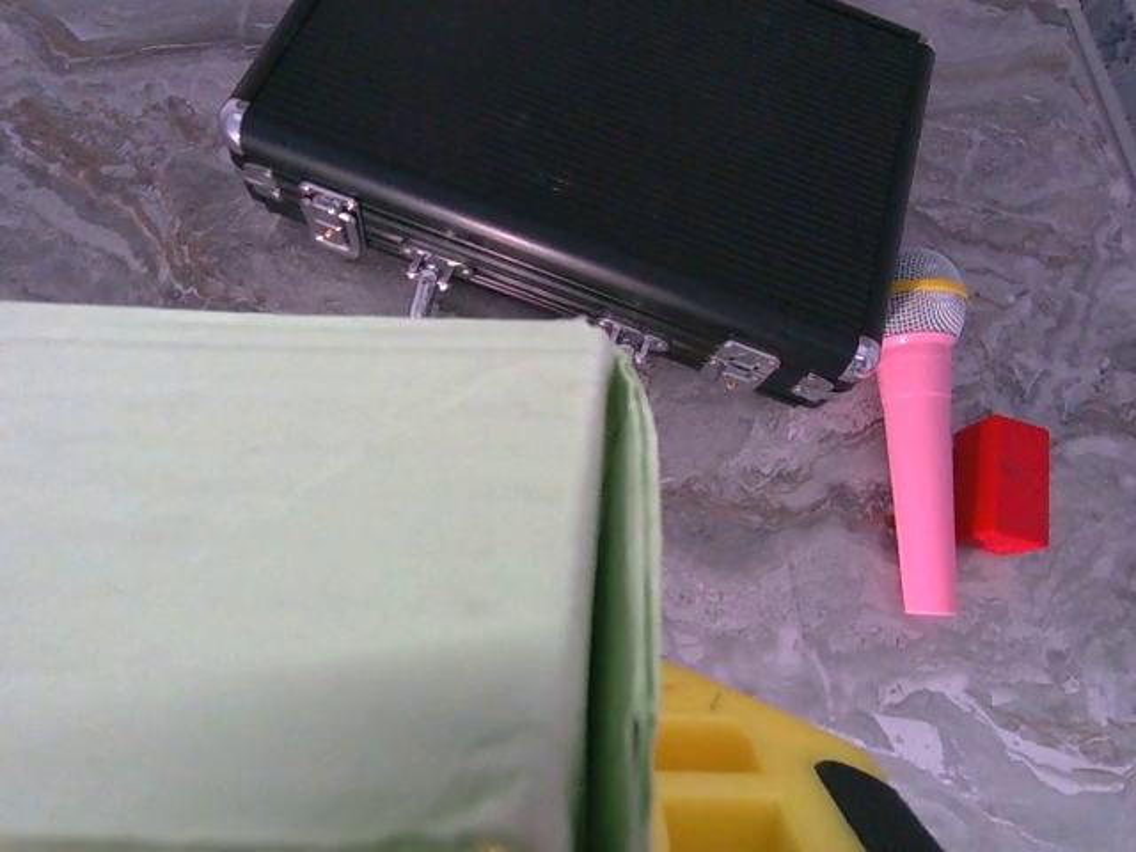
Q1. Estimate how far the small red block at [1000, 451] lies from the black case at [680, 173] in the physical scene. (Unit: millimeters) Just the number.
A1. 200

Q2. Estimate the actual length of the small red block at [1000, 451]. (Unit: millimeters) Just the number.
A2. 66

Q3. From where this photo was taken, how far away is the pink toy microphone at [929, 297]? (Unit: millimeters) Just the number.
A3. 324

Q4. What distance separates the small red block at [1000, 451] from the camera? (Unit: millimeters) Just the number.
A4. 326

